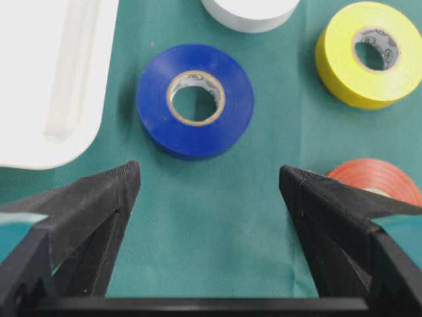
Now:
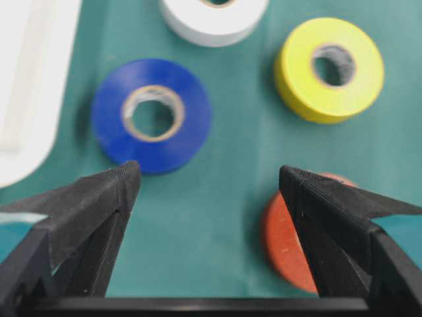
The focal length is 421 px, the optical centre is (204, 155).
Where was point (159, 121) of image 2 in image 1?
[201, 106]
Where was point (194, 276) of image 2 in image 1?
[238, 261]
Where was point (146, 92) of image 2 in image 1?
[188, 77]
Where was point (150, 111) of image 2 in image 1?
[192, 96]
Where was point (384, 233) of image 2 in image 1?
on the gripper
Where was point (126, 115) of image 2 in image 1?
[169, 100]
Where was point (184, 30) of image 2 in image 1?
[224, 15]
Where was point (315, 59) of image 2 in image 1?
[357, 43]
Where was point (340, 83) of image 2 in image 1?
[383, 68]
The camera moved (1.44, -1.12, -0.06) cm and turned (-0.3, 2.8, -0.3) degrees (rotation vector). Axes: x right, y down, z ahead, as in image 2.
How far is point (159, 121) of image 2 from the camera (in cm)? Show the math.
Match in image 1: (201, 106)
Lens distortion: small
Without the rotation = (201, 106) rotated by (0.3, -2.8, 0.3) degrees = (181, 104)
Disparity in x = 181 - 159 = 22 px
Pixels from centre = 181 - 204 = -23 px
Depth = (focal length × move right - pixels from centre × move ahead) / disparity = (421 × 1.44 - (-23) × (-0.06)) / 22 = (606.24 - 1.38) / 22 = 604.86 / 22 = 27.5 cm
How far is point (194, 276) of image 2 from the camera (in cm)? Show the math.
Match in image 1: (238, 261)
Lens distortion: small
Without the rotation = (238, 261) rotated by (0.3, -2.8, 0.3) degrees = (217, 258)
Disparity in x = 217 - 194 = 23 px
Pixels from centre = 217 - 204 = 13 px
Depth = (focal length × move right - pixels from centre × move ahead) / disparity = (421 × 1.44 - 13 × (-0.06)) / 23 = (606.24 - (-0.78)) / 23 = 607.02 / 23 = 26.4 cm
